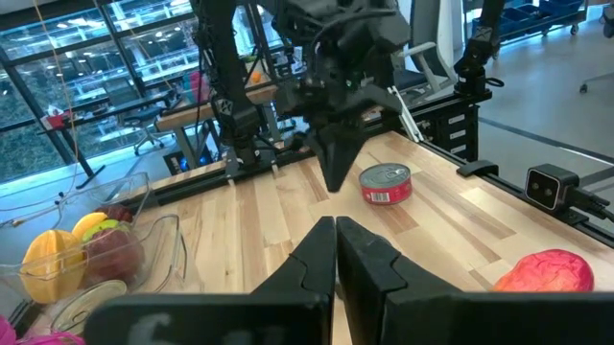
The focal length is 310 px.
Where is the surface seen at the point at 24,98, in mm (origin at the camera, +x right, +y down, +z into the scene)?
(-3592, -977, 3881)

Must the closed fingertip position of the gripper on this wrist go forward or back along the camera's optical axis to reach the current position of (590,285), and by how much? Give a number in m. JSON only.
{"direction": "forward", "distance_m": 0.143}

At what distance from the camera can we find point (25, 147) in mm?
4084

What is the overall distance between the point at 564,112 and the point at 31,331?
313.4 centimetres

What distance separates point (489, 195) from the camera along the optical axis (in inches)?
17.71

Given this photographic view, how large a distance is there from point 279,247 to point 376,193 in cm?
17.3

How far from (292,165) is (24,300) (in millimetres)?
526

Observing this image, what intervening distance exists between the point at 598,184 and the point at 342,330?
1911 millimetres

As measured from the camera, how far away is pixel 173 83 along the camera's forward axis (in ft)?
12.994

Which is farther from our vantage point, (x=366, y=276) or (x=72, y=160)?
(x=72, y=160)

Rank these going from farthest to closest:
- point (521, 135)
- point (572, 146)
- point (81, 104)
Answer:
point (81, 104)
point (521, 135)
point (572, 146)

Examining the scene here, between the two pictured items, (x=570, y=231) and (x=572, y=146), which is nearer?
(x=570, y=231)

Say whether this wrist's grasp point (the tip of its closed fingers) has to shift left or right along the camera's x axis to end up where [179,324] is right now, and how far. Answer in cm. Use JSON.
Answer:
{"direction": "left", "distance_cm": 2.5}

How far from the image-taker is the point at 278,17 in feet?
1.379

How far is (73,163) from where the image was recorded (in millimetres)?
4156

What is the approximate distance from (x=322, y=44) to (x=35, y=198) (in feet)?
16.006

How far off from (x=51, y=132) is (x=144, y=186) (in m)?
4.496

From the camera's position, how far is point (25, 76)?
382.2 cm

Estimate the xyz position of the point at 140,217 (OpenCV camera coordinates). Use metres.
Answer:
(-0.277, 0.068, 0.508)

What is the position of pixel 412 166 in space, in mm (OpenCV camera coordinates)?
(195, -18, 588)

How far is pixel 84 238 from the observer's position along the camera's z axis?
512mm

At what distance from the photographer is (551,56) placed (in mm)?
3715

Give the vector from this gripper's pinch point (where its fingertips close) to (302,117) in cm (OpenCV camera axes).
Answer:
(-1.8, -9.4, 29.2)

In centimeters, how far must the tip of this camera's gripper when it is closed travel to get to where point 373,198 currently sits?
40.0

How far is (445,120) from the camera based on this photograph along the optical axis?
78.6cm

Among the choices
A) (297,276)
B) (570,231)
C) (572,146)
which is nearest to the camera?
(297,276)

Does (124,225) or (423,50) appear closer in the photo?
(124,225)
